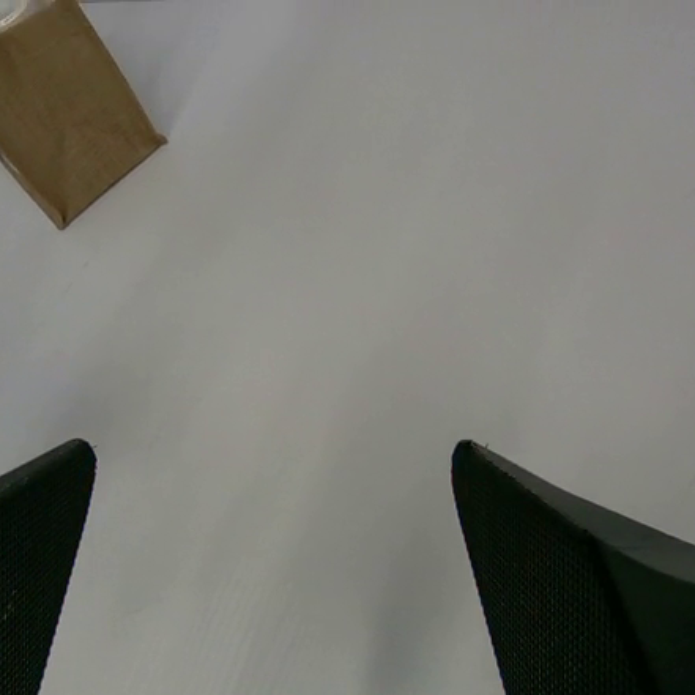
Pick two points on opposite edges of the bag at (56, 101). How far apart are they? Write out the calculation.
Real size ≈ 15.8 cm
Edge pixels: (0, 33), (120, 179)
Size in pixels = √((120 − 0)² + (179 − 33)²) = 189 px
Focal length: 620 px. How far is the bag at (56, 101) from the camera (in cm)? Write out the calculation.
Depth = focal length × real size ÷ size in pixels = 620 × 15.8 ÷ 189 = 51.8 cm
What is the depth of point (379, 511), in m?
0.379
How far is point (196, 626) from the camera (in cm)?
38.3
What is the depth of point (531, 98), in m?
0.492
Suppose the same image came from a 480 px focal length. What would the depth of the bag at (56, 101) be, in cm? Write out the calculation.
Depth = focal length × real size ÷ size in pixels = 480 × 15.8 ÷ 189 = 40.1 cm
